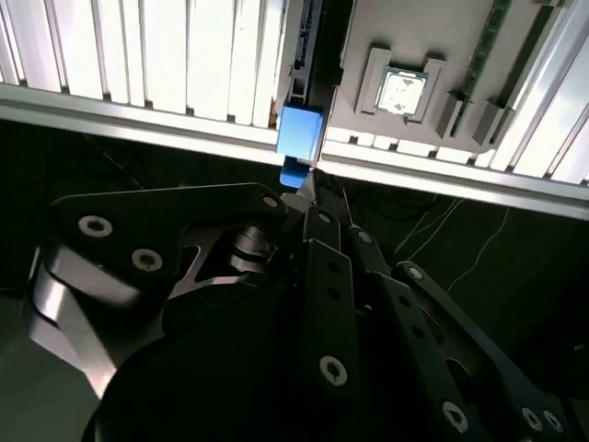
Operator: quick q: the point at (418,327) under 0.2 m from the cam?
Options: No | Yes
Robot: Yes
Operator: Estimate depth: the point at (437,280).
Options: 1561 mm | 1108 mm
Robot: 1561 mm
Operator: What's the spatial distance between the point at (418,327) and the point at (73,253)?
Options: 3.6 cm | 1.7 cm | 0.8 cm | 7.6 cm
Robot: 7.6 cm
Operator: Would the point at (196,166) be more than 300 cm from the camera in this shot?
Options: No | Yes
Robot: No
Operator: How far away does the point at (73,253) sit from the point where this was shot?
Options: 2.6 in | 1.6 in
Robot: 2.6 in
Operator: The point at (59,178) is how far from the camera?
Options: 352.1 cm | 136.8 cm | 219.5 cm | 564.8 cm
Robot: 136.8 cm
